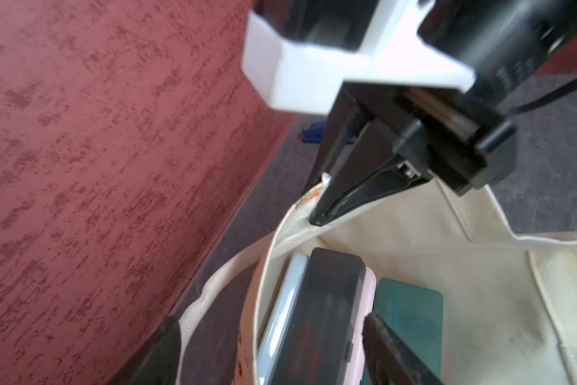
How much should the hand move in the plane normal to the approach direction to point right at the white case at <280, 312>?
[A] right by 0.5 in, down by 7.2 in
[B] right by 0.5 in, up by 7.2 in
A

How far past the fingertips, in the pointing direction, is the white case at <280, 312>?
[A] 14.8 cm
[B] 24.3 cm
A

